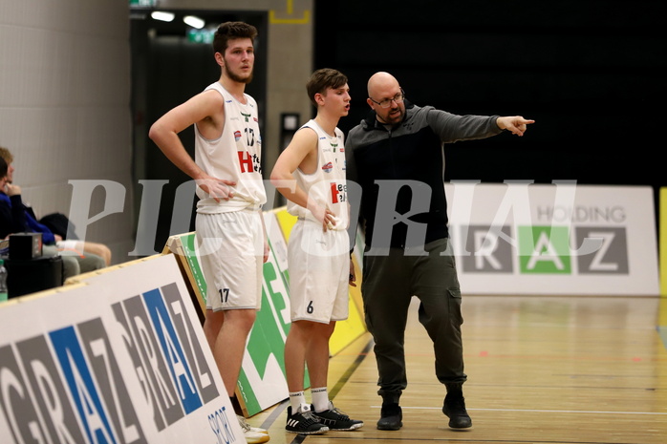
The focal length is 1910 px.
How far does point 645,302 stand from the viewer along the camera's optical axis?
1980 cm

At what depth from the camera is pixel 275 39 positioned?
81.3 ft

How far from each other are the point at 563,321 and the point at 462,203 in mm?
4142

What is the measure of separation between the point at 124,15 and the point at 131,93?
170 cm

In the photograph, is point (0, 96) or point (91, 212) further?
point (91, 212)

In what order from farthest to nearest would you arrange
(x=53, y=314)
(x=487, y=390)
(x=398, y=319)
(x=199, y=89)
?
(x=199, y=89) > (x=487, y=390) > (x=398, y=319) > (x=53, y=314)

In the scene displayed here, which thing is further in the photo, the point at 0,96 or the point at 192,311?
the point at 0,96

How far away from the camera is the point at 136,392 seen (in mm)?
6809

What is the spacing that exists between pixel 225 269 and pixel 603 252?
12.7 metres

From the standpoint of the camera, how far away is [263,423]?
9922mm

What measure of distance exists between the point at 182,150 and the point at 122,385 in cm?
218

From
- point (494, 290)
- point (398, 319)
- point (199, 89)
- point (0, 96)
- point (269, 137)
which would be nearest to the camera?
point (398, 319)

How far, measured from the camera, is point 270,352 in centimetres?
1149

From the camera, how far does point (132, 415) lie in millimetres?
6660

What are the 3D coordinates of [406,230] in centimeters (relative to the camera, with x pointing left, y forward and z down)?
(-37, 956, 4)

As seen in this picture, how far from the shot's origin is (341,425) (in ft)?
31.2

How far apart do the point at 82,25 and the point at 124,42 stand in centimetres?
272

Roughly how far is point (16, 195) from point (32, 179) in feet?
16.1

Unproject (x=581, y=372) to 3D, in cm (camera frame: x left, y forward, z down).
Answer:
(-167, 1287, 102)

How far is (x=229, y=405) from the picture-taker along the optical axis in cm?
838

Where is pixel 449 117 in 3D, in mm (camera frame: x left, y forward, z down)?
(-577, 9492, -517)

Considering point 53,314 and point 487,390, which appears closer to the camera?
point 53,314

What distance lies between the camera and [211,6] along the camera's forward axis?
24.7 metres
